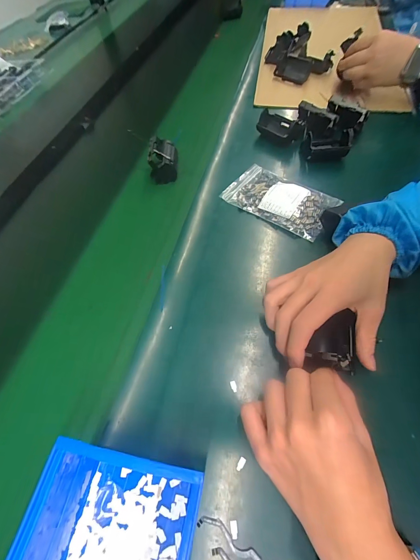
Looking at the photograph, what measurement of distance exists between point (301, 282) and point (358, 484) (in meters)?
0.162

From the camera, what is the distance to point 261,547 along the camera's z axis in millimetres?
205

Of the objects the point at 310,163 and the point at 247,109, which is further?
the point at 247,109

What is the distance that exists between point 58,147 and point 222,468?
23.93 inches

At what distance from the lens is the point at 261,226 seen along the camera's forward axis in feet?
1.230

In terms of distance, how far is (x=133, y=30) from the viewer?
96.5 centimetres

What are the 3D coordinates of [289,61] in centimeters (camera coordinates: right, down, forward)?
(17.4, -47.9, 57.6)

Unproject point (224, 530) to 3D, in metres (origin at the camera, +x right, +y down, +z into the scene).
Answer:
(0.012, 0.201, 0.210)

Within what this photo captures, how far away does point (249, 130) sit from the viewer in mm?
485

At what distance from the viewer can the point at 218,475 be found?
0.752ft

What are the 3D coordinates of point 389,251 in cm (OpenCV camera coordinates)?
(18.4, -2.9, 27.0)

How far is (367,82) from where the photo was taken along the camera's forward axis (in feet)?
1.636

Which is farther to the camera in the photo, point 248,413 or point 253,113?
point 253,113

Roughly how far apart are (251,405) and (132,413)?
0.374ft

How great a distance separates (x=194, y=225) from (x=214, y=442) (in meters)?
0.265

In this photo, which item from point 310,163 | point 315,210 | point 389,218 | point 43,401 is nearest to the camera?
point 389,218

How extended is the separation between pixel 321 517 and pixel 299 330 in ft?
0.425

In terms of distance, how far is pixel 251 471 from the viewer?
23.0cm

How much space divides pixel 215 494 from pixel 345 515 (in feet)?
0.340

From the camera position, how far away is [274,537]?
0.209 m

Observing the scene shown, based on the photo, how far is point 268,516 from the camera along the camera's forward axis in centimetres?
21.6

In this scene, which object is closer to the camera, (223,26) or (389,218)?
(389,218)

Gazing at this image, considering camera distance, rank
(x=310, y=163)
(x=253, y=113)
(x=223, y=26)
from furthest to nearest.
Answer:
1. (x=223, y=26)
2. (x=253, y=113)
3. (x=310, y=163)
